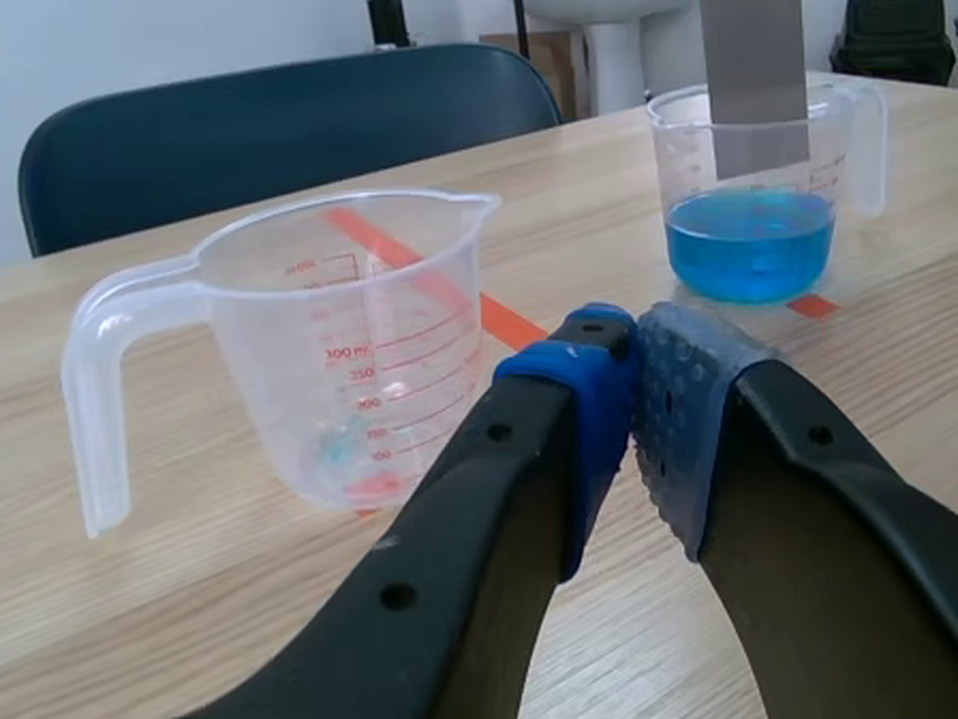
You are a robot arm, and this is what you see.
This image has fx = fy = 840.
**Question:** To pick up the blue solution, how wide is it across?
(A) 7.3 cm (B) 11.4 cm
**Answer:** (A) 7.3 cm

